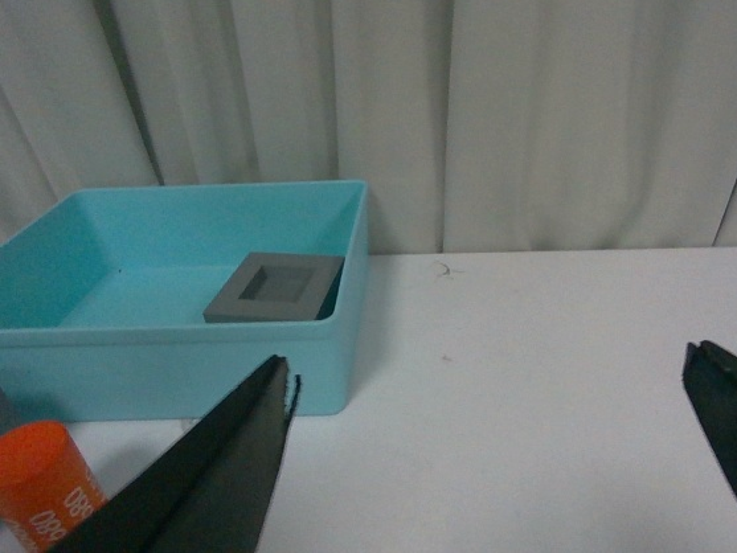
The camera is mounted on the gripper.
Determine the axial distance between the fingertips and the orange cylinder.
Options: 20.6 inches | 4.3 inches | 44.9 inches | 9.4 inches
4.3 inches
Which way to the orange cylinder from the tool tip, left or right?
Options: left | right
left
